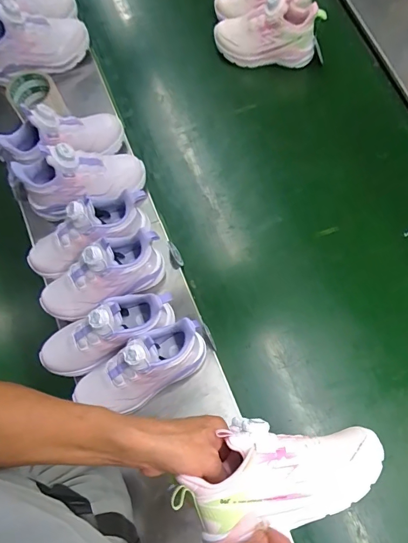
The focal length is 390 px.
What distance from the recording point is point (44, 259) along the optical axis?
28.93 inches

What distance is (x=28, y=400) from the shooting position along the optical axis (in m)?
0.356

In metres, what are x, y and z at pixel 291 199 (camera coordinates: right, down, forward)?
(0.179, -0.131, 0.811)

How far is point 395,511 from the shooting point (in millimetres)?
523

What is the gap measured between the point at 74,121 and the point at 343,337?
0.644 m

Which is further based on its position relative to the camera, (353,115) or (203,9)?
(203,9)

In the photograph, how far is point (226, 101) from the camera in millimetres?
946

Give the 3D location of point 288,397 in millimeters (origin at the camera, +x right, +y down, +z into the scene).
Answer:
(148, 223, 631)

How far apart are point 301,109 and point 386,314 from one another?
18.77 inches

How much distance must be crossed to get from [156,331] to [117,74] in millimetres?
690

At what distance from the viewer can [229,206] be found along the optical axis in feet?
2.694

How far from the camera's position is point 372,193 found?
31.25 inches

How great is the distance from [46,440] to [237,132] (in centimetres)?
74.1

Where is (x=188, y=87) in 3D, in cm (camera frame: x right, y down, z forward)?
(-2.6, -37.8, 96.4)

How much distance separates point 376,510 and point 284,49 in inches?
37.30

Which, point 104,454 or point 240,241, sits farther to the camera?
point 240,241

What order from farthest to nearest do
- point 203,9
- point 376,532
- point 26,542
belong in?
point 203,9
point 376,532
point 26,542

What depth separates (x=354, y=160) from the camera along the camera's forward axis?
2.727 ft

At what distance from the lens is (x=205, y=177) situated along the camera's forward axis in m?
0.861

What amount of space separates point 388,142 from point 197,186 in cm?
40.9

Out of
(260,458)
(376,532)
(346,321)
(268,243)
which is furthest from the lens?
(268,243)

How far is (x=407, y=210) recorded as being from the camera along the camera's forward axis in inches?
30.74

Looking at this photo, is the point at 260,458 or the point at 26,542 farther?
the point at 260,458
